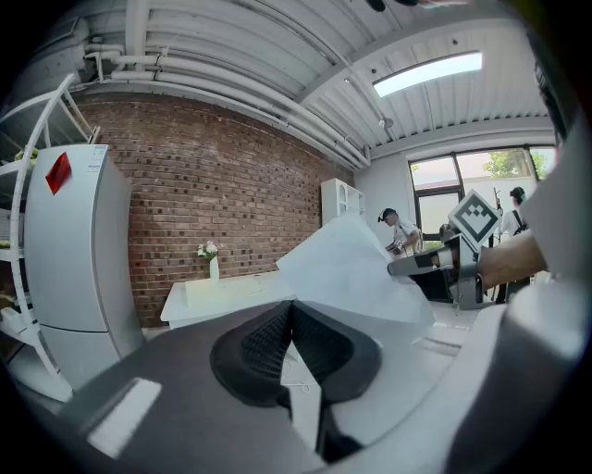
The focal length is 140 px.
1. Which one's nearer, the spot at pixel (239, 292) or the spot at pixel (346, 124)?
The spot at pixel (239, 292) is closer to the camera.
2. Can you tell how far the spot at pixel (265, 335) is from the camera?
Depth: 7.1 cm.
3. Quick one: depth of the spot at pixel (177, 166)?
Estimated at 91.8 cm.
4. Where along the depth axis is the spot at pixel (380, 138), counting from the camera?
212.1 cm from the camera.
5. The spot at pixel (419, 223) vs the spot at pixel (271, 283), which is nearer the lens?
The closer one is the spot at pixel (271, 283).
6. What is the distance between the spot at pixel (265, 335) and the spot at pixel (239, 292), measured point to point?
Close to 94.0 cm.
